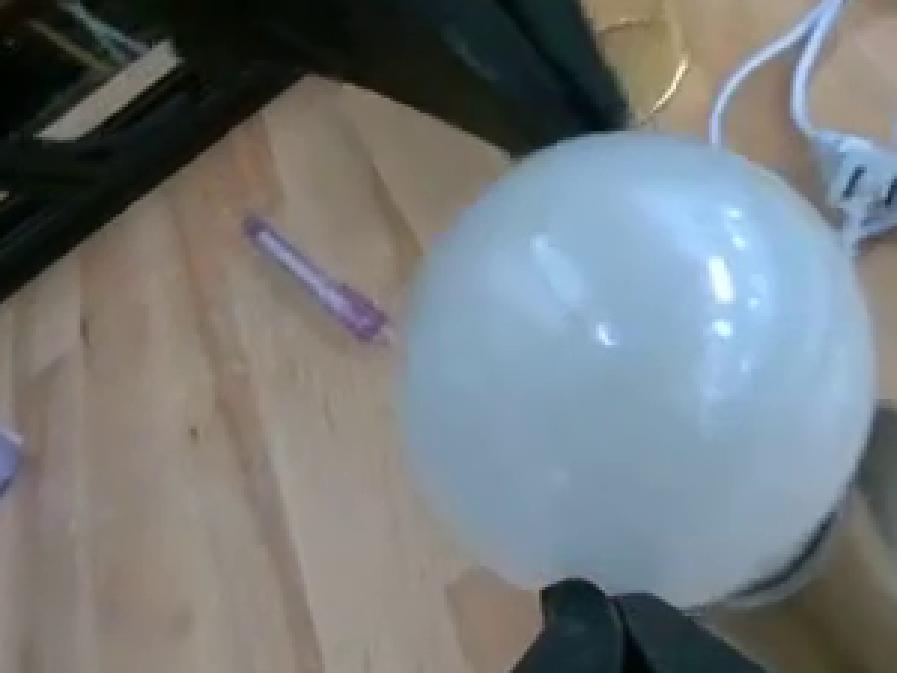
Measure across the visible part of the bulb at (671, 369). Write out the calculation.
Actual size ≈ 5.7 cm
Edges: (407, 334), (873, 397)
Size in the image = √((873 - 407)² + (397 - 334)²) = 470 px
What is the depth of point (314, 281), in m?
0.402
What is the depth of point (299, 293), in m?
0.414
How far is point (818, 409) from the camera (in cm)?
10.7
